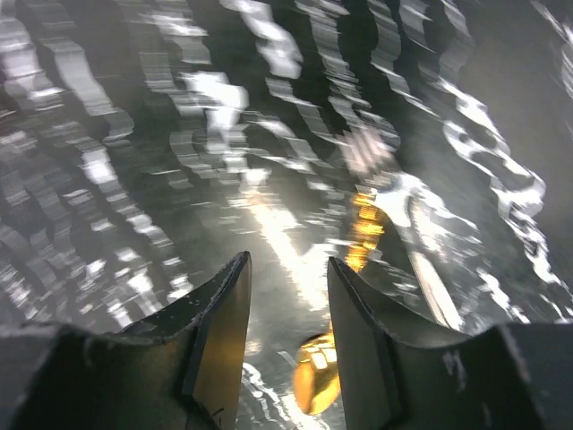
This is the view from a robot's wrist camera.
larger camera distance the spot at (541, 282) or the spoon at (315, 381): The spoon at (315, 381)
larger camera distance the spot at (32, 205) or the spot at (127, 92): The spot at (32, 205)
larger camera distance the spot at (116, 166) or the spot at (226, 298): The spot at (116, 166)
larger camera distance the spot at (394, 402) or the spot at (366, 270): The spot at (366, 270)
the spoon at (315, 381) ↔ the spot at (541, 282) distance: 187 mm
